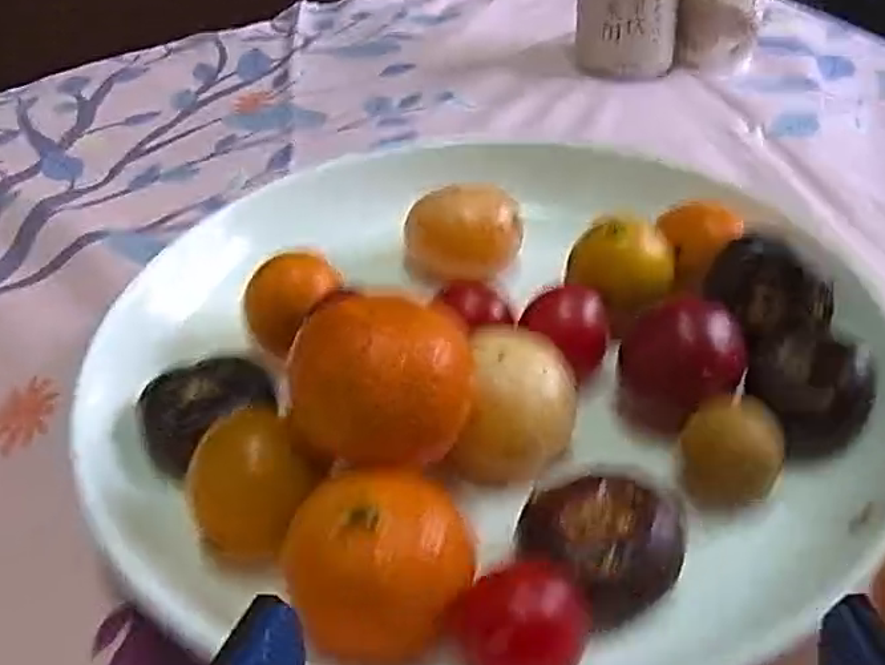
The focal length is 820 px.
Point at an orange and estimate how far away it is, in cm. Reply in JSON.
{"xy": [375, 552], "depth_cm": 16.4}
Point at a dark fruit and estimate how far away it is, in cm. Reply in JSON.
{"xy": [605, 528], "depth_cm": 18.9}
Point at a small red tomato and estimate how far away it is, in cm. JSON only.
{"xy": [522, 624], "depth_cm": 16.2}
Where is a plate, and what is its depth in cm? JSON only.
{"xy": [767, 569], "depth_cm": 20.7}
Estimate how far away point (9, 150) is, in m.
0.423
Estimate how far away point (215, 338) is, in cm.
26.2
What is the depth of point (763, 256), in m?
0.255
